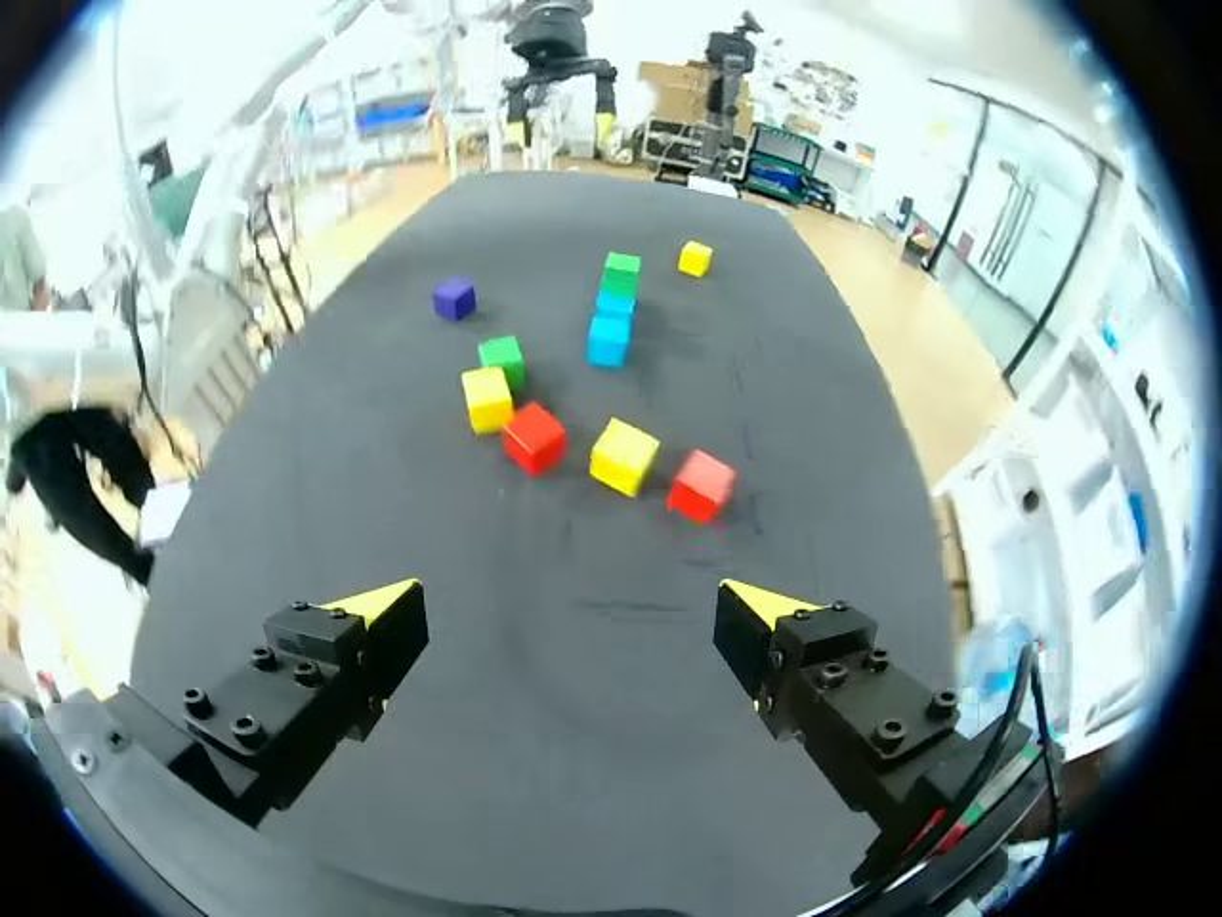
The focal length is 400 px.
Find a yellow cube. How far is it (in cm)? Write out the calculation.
Location: (625, 449)
Edge pixels: (608, 484), (637, 428)
Span in pixels = √((637 − 608)² + (484 − 428)²) = 63 px
True span ≈ 4.1 cm
Distance from the camera = focal length × true span / span in pixels = 400 × 4.1 / 63 = 26.0 cm
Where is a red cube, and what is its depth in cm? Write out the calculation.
Location: (701, 488)
Edge pixels: (688, 516), (716, 462)
Span in pixels = √((716 − 688)² + (516 − 462)²) = 61 px
True span ≈ 4.0 cm
Distance from the camera = focal length × true span / span in pixels = 400 × 4.0 / 61 = 26.2 cm
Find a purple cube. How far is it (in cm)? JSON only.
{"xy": [455, 295], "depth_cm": 34.5}
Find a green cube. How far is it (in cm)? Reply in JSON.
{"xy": [499, 352], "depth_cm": 29.6}
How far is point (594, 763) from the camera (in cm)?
16.7
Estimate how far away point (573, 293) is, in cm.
40.3
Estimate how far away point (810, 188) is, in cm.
316.0
